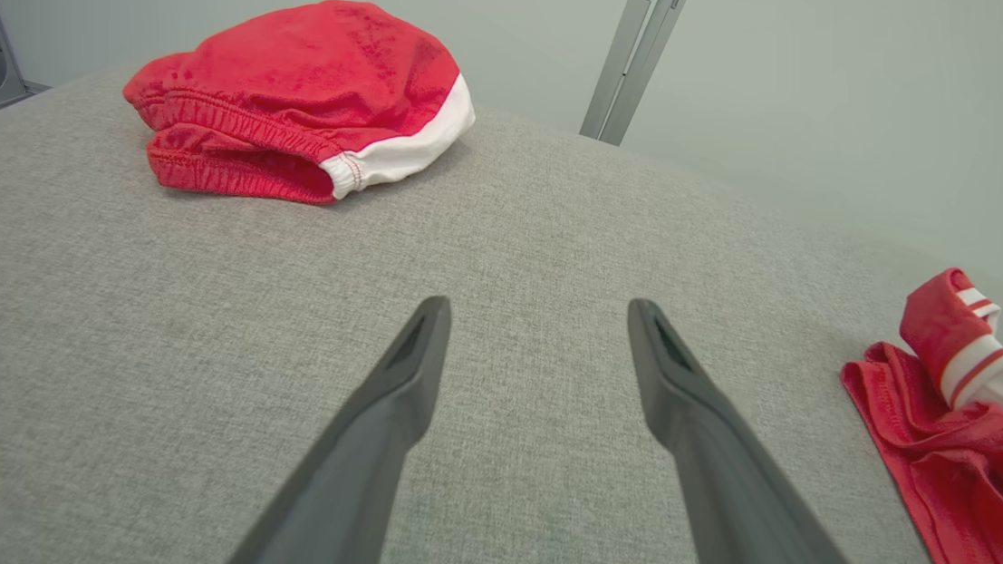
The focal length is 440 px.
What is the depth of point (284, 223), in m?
0.22
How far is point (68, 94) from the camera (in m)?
0.27
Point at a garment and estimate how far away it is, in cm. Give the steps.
Location: (313, 104)
Edges: (149, 156), (452, 58)
Span in pixels = √((452 - 149)² + (156 - 58)²) = 318 px
Real span ≈ 18.2 cm
Distance from the camera = focal length × real span / span in pixels = 440 × 18.2 / 318 = 25.2 cm
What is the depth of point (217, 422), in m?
0.15
